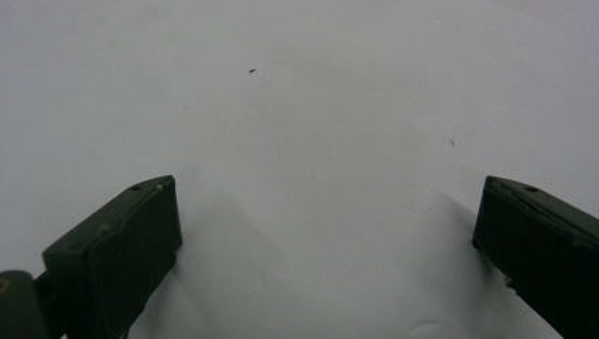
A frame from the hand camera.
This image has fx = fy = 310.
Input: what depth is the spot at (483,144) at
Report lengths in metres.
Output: The depth is 0.111 m.
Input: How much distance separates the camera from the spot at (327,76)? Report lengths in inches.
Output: About 5.0 in.
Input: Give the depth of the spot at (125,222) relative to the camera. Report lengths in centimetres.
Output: Looks like 6.4 cm.
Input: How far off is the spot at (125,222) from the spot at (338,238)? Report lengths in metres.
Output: I get 0.060 m.
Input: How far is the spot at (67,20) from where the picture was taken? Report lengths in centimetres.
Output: I'd say 14.4 cm.
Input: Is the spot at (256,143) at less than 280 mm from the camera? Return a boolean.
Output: true
